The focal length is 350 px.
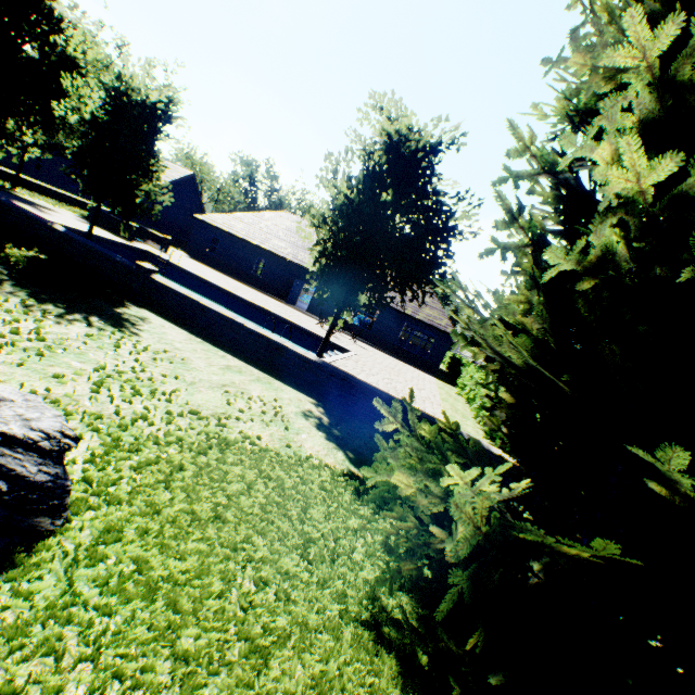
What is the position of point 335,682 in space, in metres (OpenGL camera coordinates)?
(-0.09, -2.39, -2.48)

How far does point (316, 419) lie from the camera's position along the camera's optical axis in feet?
23.9

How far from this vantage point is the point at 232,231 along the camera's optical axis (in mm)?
31031

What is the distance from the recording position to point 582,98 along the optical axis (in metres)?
3.54

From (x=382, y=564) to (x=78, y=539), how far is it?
292 cm

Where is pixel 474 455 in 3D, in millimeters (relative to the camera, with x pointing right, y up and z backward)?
(1068, -912, -2934)

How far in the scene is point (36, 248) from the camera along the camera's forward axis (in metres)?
10.2

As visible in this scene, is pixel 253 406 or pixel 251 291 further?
pixel 251 291

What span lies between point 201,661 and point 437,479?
1991 mm

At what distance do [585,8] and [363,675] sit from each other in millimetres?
5849

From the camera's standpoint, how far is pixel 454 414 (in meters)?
15.0

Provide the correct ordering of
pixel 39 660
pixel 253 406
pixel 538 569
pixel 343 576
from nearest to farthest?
pixel 39 660 → pixel 538 569 → pixel 343 576 → pixel 253 406

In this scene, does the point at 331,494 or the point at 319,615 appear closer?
the point at 319,615

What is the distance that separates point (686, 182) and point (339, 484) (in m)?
4.74

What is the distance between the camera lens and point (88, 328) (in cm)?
656

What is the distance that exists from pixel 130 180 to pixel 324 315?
62.3ft

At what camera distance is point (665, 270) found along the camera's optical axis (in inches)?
101

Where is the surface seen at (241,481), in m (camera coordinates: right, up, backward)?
(-1.28, -1.62, -4.19)

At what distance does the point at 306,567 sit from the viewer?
3365mm

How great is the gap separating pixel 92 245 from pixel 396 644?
1217cm

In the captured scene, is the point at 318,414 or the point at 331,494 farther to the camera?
the point at 318,414

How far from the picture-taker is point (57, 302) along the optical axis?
7.10 meters

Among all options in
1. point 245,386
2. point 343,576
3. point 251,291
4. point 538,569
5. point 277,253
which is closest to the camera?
point 538,569
